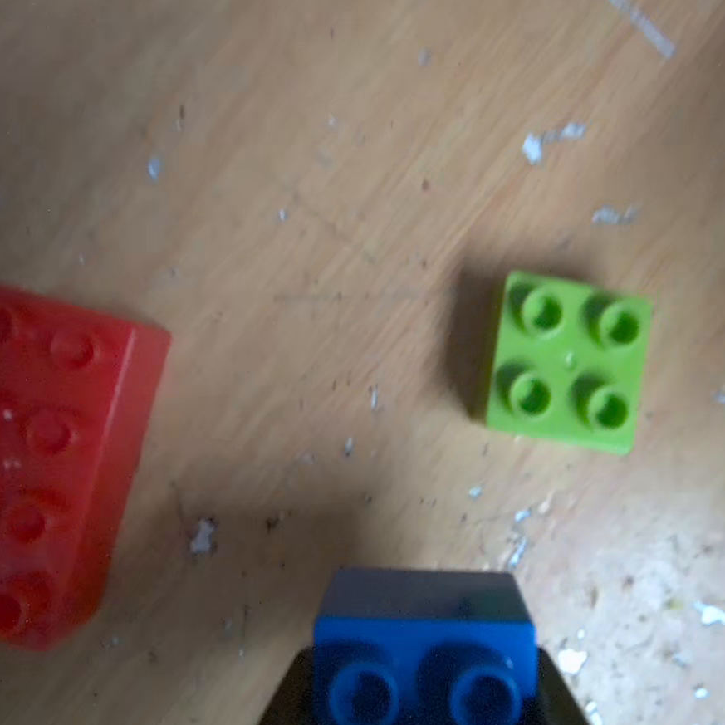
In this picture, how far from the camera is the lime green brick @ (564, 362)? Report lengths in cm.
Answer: 11.6 cm
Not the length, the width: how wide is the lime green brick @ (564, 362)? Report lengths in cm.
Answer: 3.1 cm
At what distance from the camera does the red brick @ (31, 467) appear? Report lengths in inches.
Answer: 4.3 in
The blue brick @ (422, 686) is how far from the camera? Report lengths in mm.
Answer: 77 mm
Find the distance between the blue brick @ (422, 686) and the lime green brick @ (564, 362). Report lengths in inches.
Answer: 2.5 in
